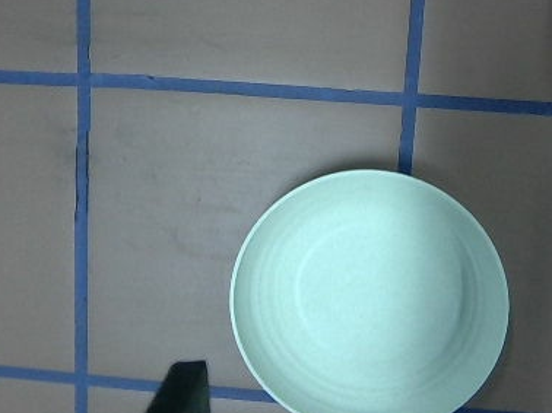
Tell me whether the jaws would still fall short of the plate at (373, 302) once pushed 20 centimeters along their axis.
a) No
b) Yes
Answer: b
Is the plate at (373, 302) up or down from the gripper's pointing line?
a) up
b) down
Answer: b
